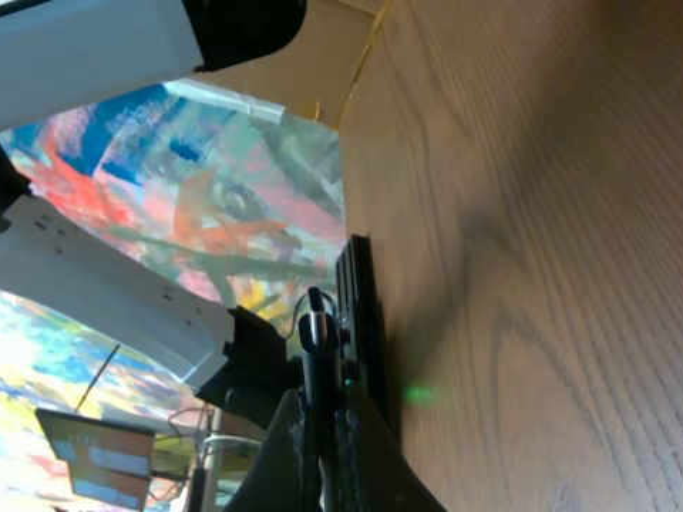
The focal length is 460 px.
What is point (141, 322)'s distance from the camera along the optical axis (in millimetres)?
350

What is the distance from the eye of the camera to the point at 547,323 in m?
0.27

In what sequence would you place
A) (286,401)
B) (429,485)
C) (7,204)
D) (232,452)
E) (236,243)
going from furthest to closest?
(232,452) > (236,243) > (429,485) > (7,204) > (286,401)

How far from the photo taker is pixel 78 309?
32.5 centimetres

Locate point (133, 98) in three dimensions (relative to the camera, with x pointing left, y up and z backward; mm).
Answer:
(386, 291, -827)

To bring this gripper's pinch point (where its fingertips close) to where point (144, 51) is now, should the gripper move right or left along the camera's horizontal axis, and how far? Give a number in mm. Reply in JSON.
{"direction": "left", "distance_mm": 95}

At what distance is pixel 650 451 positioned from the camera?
0.662ft

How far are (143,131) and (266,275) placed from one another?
488 millimetres

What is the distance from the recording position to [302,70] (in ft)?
2.62

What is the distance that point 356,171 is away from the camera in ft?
2.27

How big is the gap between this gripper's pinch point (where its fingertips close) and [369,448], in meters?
0.03

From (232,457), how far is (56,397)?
82.1 cm

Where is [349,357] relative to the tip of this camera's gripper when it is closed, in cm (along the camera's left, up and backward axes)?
(-1.4, -6.9, -37.8)

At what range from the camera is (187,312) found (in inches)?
14.85

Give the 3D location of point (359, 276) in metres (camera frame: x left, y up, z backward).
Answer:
(-0.020, -0.024, -0.538)

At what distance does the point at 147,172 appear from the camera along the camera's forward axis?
95.6 centimetres

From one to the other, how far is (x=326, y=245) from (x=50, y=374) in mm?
1220

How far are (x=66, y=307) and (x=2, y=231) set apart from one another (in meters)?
0.07

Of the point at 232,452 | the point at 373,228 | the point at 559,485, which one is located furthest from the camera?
the point at 232,452

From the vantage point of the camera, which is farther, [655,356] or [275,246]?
[275,246]

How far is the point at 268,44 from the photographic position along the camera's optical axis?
0.24m

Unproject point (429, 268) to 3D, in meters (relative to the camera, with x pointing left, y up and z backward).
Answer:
(-0.077, -0.011, -0.419)

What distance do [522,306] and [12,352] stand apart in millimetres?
1763

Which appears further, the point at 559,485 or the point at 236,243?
the point at 236,243

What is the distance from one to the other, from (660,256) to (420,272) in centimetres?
23.0

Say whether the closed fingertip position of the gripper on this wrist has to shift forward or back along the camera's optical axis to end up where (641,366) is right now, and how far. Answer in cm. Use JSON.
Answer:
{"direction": "forward", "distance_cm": 11.9}

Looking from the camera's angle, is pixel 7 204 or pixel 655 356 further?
pixel 7 204
